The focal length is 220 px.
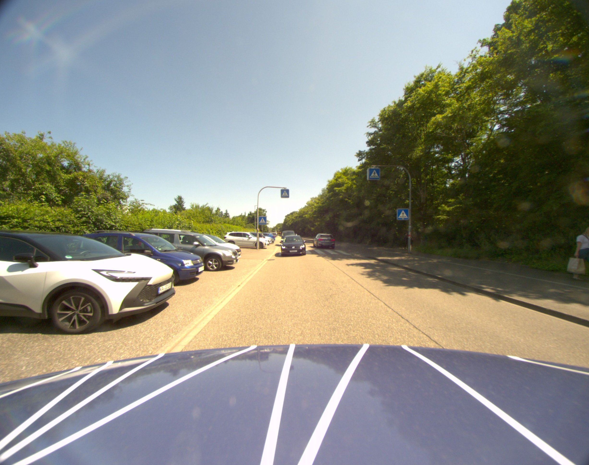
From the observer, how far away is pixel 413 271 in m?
9.40

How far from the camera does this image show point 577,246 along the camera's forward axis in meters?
6.51

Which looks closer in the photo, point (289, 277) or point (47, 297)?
point (47, 297)

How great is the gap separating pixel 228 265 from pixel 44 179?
1053 centimetres

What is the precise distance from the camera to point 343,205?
115 ft

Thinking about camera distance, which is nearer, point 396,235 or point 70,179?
point 70,179

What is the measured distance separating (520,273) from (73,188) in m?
21.0

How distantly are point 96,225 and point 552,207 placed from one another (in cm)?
1804

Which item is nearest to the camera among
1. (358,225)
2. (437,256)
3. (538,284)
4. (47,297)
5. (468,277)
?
(47,297)

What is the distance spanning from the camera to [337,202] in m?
36.8

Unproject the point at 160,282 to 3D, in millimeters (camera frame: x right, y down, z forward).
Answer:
(-2557, 955, 4116)

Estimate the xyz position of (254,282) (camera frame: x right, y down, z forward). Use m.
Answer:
(-1.43, 1.82, 7.85)

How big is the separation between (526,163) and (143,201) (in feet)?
70.7

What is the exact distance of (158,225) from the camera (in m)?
14.2

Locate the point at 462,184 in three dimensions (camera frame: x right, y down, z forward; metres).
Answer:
(10.02, -2.87, 13.16)

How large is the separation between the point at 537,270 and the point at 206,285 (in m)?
12.3

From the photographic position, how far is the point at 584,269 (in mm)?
6445

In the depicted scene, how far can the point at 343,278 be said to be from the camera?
316 inches

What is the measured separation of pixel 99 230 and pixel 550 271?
17.7 meters

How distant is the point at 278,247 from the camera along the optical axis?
2652 centimetres

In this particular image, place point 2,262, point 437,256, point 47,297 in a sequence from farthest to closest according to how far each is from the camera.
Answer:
1. point 437,256
2. point 2,262
3. point 47,297

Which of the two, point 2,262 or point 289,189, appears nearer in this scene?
point 2,262

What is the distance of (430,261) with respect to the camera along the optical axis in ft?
40.7
